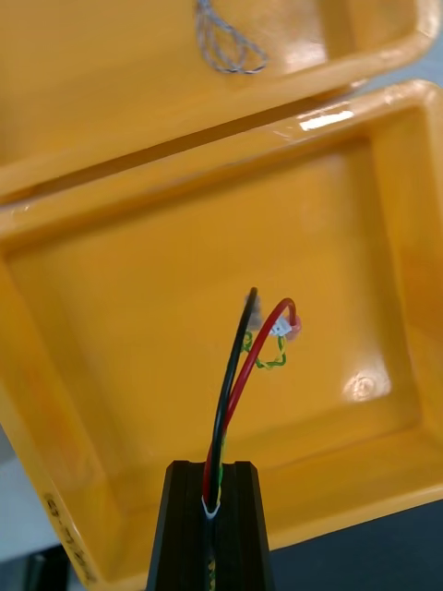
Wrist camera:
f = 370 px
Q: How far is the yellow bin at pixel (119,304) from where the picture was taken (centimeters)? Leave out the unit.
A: 30.0
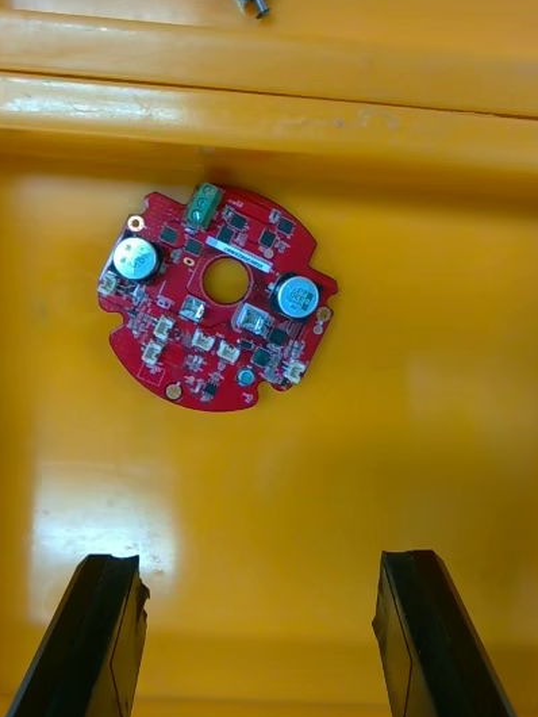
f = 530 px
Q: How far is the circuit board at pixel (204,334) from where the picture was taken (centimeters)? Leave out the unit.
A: 21.4
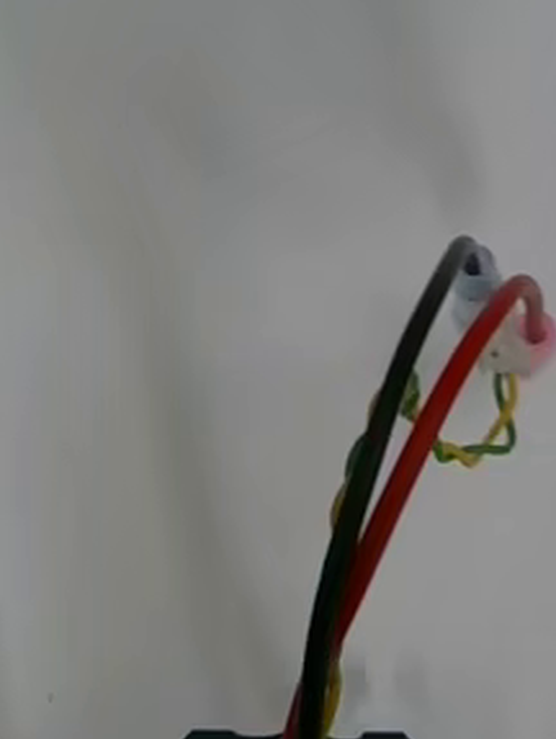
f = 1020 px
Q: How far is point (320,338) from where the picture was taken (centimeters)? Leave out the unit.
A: 15.8
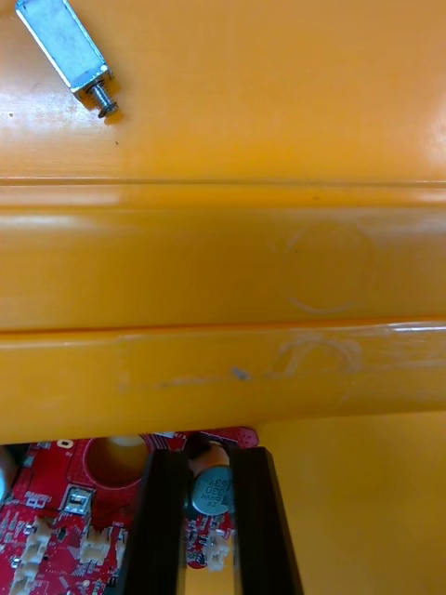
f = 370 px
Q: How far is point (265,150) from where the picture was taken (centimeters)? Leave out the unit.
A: 10.3
